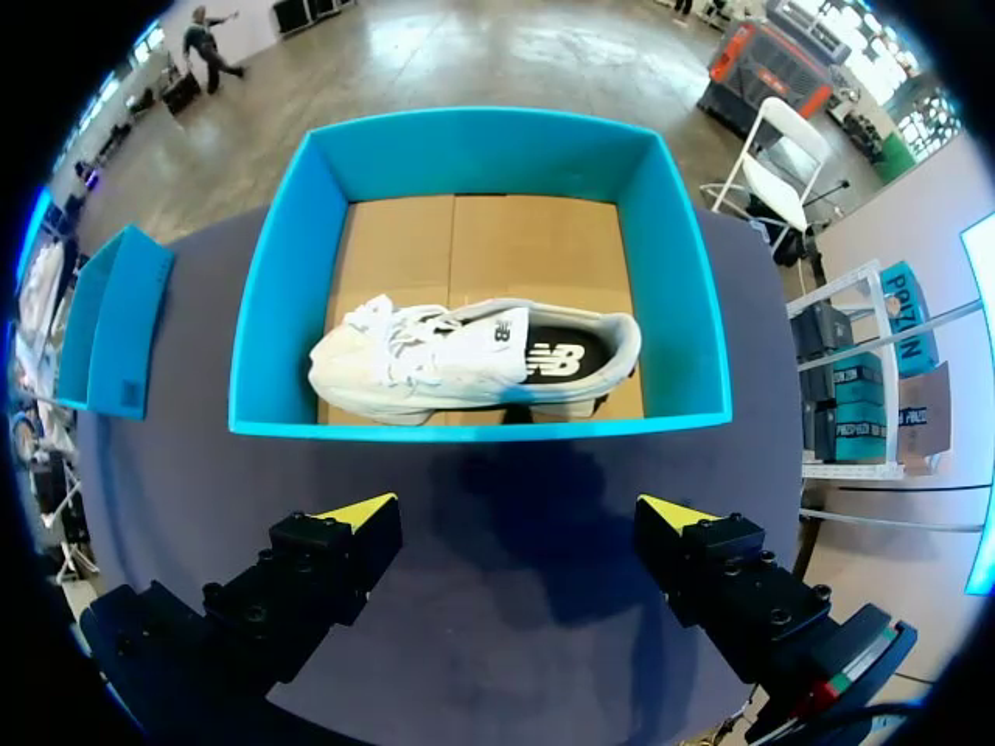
<question>depth from camera for the shoe
a: 22.0cm b: 15.3cm</question>
<answer>a</answer>
<question>With the gripper opened to 18cm, will the shoe fit between the fingers?
a: No b: Yes</question>
<answer>b</answer>
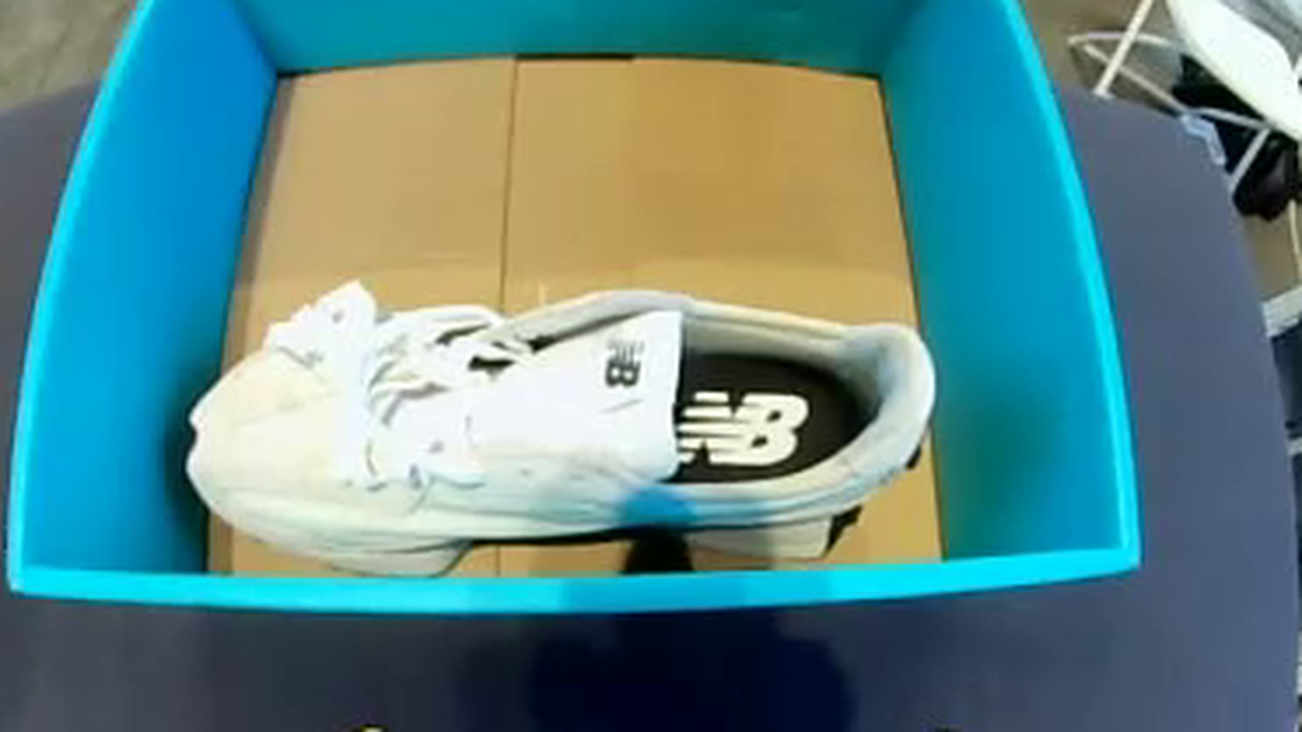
<question>depth from camera for the shoe
a: 21.7cm b: 38.8cm</question>
<answer>a</answer>
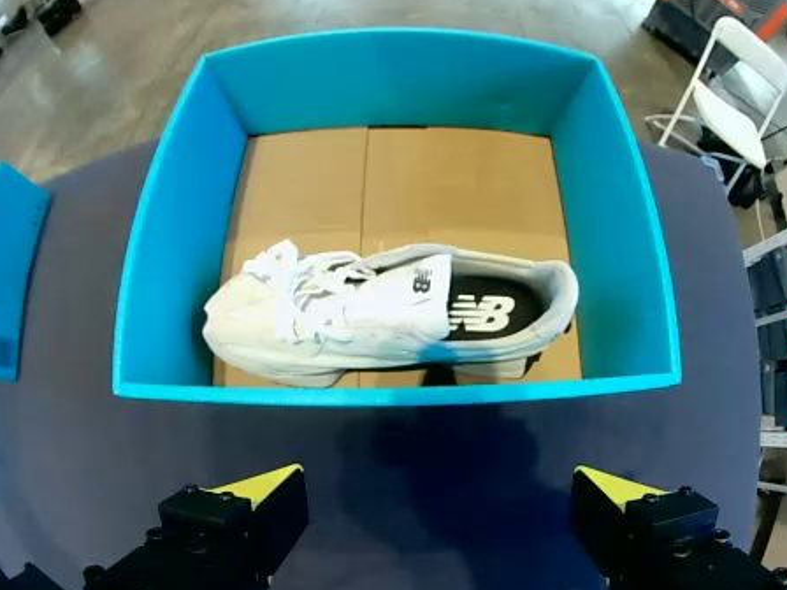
<question>depth from camera for the white sneaker
a: 58.1cm b: 13.3cm c: 21.8cm d: 35.6cm</question>
<answer>c</answer>
